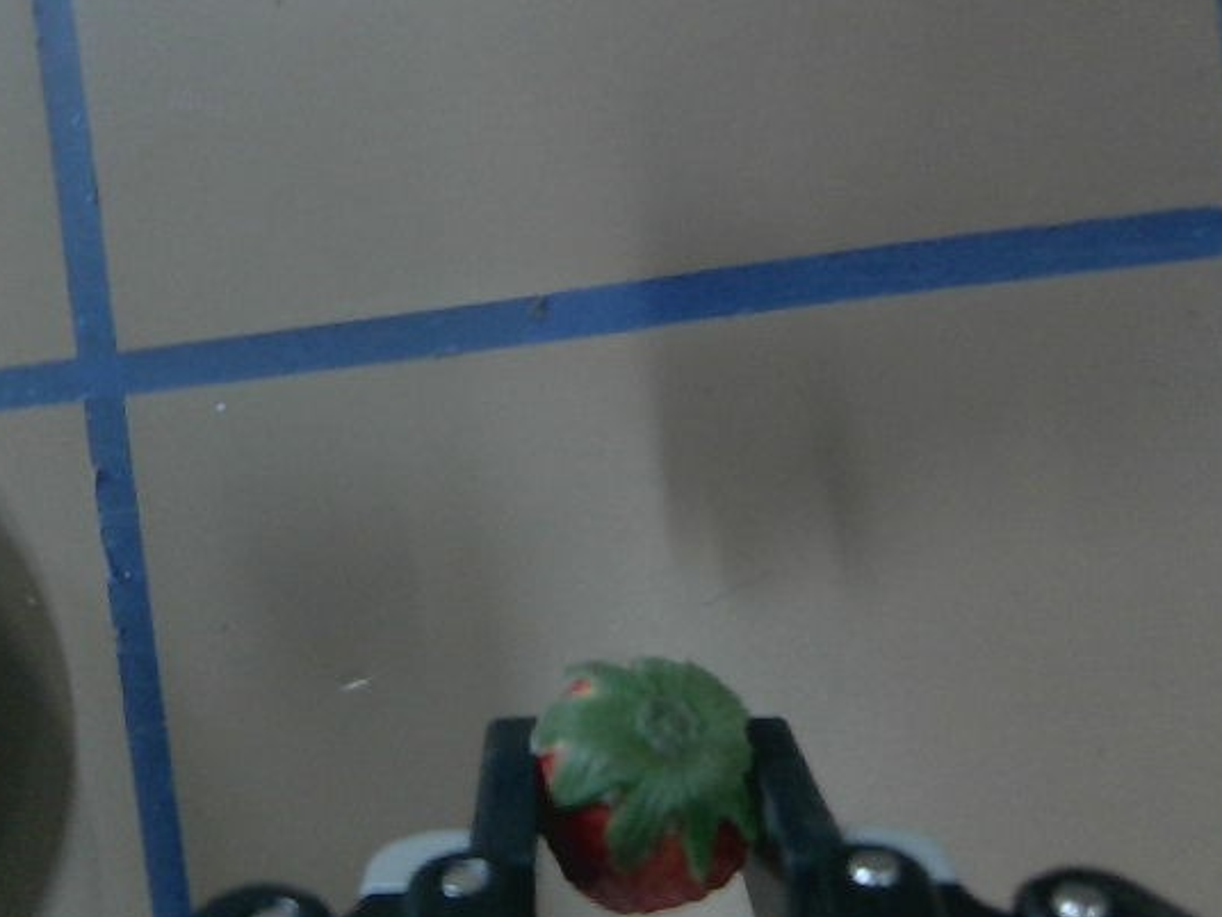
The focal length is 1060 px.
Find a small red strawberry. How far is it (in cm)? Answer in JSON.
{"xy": [641, 749], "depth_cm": 14.0}
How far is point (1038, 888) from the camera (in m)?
0.108
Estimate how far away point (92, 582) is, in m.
0.236
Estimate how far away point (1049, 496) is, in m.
0.202
